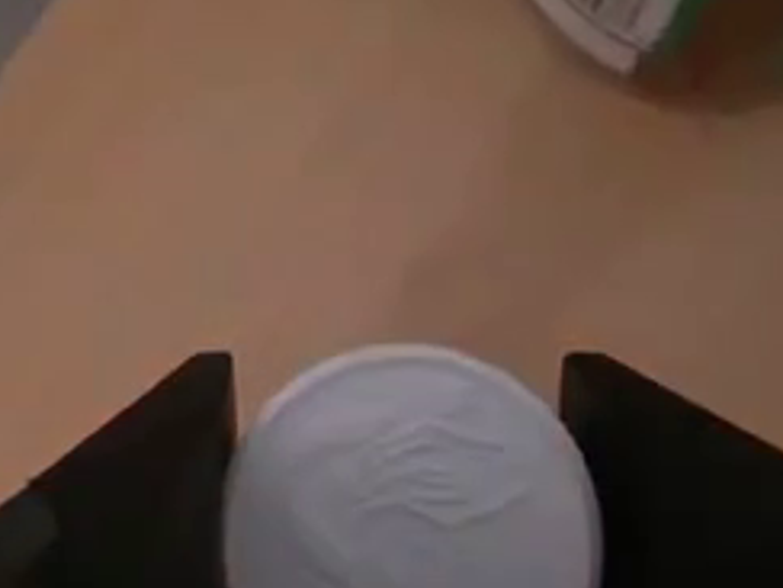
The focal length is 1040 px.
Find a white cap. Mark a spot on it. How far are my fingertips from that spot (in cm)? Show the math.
Where the fingertips would meet: at (403, 407), depth ≈ 11.0 cm
White cap: at (409, 486), depth ≈ 8.5 cm
Ahead = object depth - fingertip depth = 8.5 - 11.0 = -2.5 cm
Right of the fingertips ≈ -0.2 cm
Down from the fingertips ≈ 0.2 cm
Total distance = sqrt(ahead^2 + right^2 + down^2) = sqrt((-2.5)^2 + (-0.2)^2 + 0.2^2) = 2.5 cm
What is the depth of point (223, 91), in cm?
16.3
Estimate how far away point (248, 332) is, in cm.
15.4
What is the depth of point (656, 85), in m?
0.150
